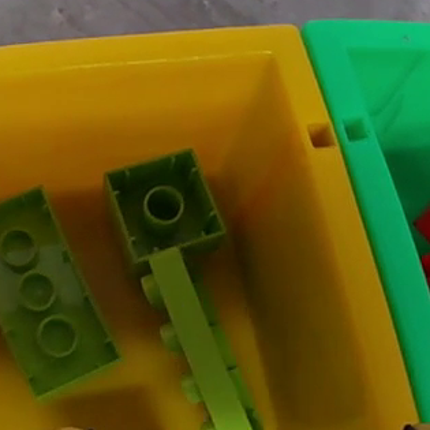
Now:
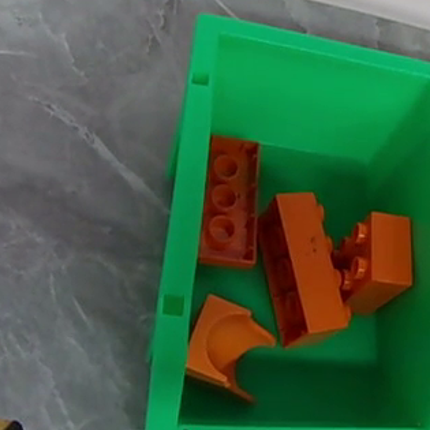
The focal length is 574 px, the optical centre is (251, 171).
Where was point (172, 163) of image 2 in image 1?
out of view
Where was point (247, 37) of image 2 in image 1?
out of view
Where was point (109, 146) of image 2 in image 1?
out of view
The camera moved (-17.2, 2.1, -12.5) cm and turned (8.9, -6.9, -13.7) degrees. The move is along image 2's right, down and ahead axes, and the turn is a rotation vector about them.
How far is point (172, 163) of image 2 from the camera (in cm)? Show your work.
In image 1: out of view, so can't triangulate
Depth by eye ≈ 28.4 cm
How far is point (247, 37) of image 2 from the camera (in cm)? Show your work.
In image 1: out of view, so can't triangulate
Depth by eye ≈ 23.4 cm
